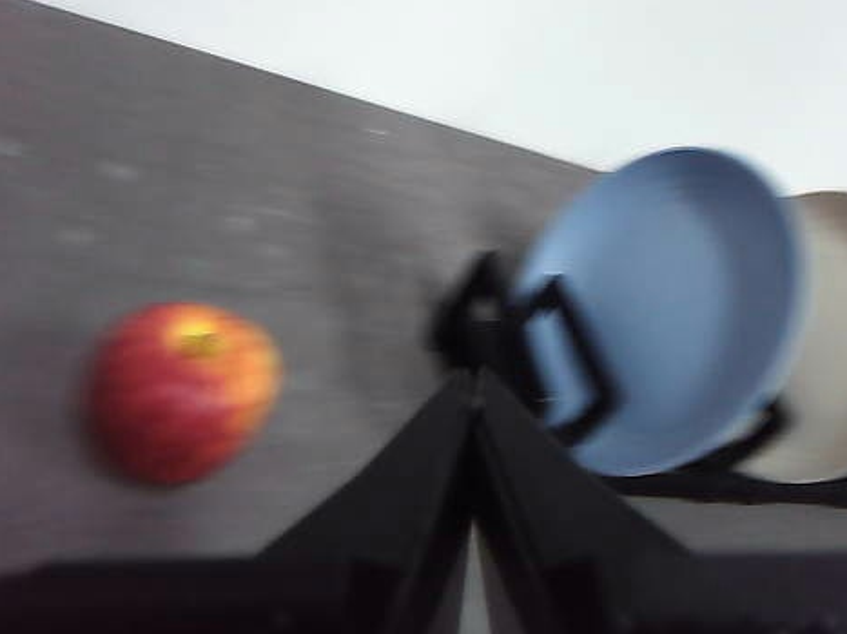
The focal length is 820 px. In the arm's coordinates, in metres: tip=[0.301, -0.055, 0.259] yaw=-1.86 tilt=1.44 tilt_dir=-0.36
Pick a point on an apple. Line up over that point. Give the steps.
Apple: pixel (180, 388)
Going straight down, the gripper lands: below the picture
Error right in the picture ≈ -0.045 m
Error up in the picture ≈ 0.182 m
Picture right, in the arm's axes = (cos(yaw), sin(yaw)) = (cos(-1.86), sin(-1.86)) = (-0.285, -0.958)
Picture up, in the arm's axes = (-sin(yaw), cos(yaw)) = (0.958, -0.285)
Move = error right * picture right + error up * picture up = -0.045 * (-0.285, -0.958) + 0.182 * (0.958, -0.285) = (0.187, -0.009) m
Goal = tip + move = (0.301, -0.055) + (0.187, -0.009) = (0.488, -0.064) m
Length of the move = sqrt(0.187^2 + (-0.009)^2) = 0.187 m
Lined up already (within 0.02 m)? 0.187 >= 0.02, so no
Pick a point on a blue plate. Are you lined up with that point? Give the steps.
Blue plate: pixel (668, 303)
Going straight down, the gripper lands: below the picture
Error right in the picture ≈ 0.200 m
Error up in the picture ≈ 0.328 m
Picture right, in the arm's axes = (cos(yaw), sin(yaw)) = (cos(-1.86), sin(-1.86)) = (-0.285, -0.958)
Picture up, in the arm's axes = (-sin(yaw), cos(yaw)) = (0.958, -0.285)
Move = error right * picture right + error up * picture up = 0.200 * (-0.285, -0.958) + 0.328 * (0.958, -0.285) = (0.257, -0.285) m
Goal = tip + move = (0.301, -0.055) + (0.257, -0.285) = (0.558, -0.340) m
Length of the move = sqrt(0.257^2 + (-0.285)^2) = 0.384 m
Lined up (within 0.02 m)? 0.384 >= 0.02, so no
